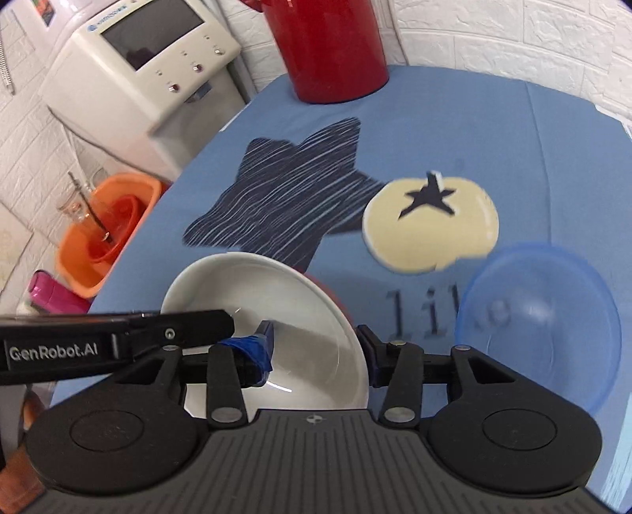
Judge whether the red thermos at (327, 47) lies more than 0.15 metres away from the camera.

Yes

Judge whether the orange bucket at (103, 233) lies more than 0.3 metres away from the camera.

Yes

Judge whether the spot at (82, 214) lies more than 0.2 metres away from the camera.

Yes

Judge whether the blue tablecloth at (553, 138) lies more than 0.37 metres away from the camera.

No

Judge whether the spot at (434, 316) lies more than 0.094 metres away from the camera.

Yes

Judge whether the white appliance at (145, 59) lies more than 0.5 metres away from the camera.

No

